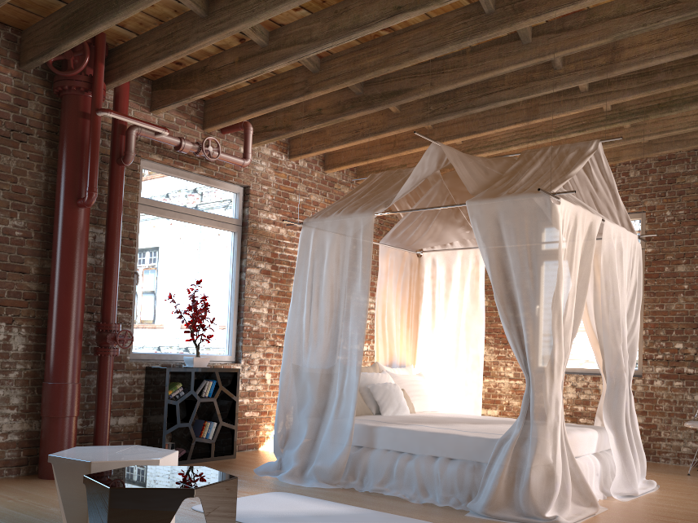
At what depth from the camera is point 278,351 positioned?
759cm

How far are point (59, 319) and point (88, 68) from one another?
76.8 inches

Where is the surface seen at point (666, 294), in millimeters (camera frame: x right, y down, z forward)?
(3345, 347, 7491)

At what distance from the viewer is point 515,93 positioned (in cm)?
623

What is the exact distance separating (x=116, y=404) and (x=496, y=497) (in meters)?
3.35

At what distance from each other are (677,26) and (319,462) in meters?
4.21

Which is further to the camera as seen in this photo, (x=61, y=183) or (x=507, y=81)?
(x=507, y=81)

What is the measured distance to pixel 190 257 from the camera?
689cm

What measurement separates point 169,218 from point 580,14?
3869 mm

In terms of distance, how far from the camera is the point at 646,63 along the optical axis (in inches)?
219

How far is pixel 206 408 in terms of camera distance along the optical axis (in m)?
6.60

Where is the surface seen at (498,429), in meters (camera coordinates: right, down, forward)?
(1.11, 1.24, 5.20)

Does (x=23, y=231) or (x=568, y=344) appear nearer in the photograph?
(x=568, y=344)

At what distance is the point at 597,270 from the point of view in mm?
6198

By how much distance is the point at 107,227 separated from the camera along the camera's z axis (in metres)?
5.90

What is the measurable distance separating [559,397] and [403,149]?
375cm

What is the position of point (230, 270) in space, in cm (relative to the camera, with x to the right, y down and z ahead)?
(-119, 10, 727)

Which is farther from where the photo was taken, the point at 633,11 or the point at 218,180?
the point at 218,180

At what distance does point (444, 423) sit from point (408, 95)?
2.76m

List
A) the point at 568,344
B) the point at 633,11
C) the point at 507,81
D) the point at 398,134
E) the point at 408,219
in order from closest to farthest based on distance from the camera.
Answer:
the point at 568,344, the point at 633,11, the point at 507,81, the point at 408,219, the point at 398,134

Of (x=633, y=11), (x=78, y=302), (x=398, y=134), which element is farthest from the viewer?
(x=398, y=134)

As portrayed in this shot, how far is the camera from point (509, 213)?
485 centimetres

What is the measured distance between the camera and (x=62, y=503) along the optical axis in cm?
327
